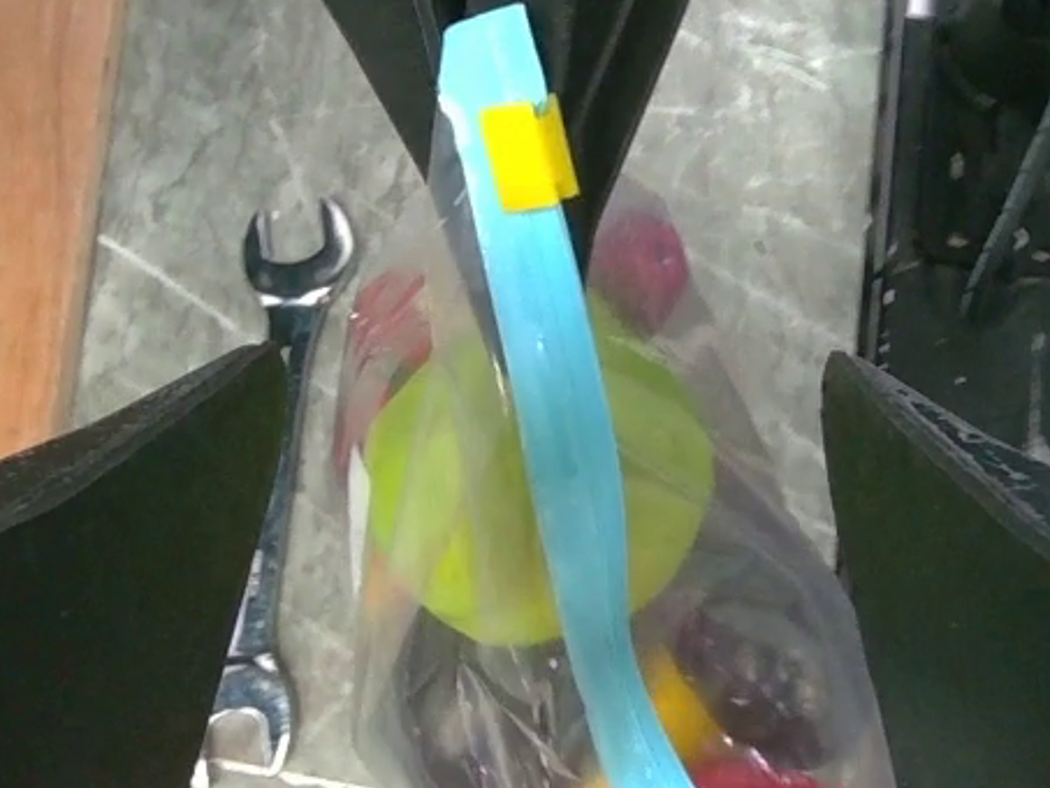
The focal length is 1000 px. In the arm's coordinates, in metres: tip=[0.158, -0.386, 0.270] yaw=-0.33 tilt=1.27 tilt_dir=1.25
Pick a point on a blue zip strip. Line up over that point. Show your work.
Blue zip strip: pixel (490, 59)
Going straight down, the gripper lands at: (588, 546)
Error right in the picture ~ -0.007 m
Error up in the picture ~ 0.033 m
Picture right, in the arm's axes = (cos(yaw), sin(yaw)) = (cos(-0.33), sin(-0.33)) = (0.946, -0.324)
Picture up, in the arm's axes = (-sin(yaw), cos(yaw)) = (0.324, 0.946)
Move = error right * picture right + error up * picture up = -0.007 * (0.946, -0.324) + 0.033 * (0.324, 0.946) = (0.004, 0.033) m
Goal = tip + move = (0.158, -0.386) + (0.004, 0.033) = (0.162, -0.353) m
Length of the move = sqrt(0.004**2 + 0.033**2) = 0.033 m
Lined up already (within 0.02 m)? 0.033 >= 0.02, so no
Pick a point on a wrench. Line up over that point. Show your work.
Wrench: pixel (297, 286)
Going straight down, the gripper lands at: (588, 546)
Error right in the picture ~ -0.122 m
Error up in the picture ~ 0.102 m
Picture right, in the arm's axes = (cos(yaw), sin(yaw)) = (cos(-0.33), sin(-0.33)) = (0.946, -0.324)
Picture up, in the arm's axes = (-sin(yaw), cos(yaw)) = (0.324, 0.946)
Move = error right * picture right + error up * picture up = -0.122 * (0.946, -0.324) + 0.102 * (0.324, 0.946) = (-0.082, 0.136) m
Goal = tip + move = (0.158, -0.386) + (-0.082, 0.136) = (0.076, -0.250) m
Length of the move = sqrt((-0.082)**2 + 0.136**2) = 0.159 m
Lined up already (within 0.02 m)? 0.159 >= 0.02, so no
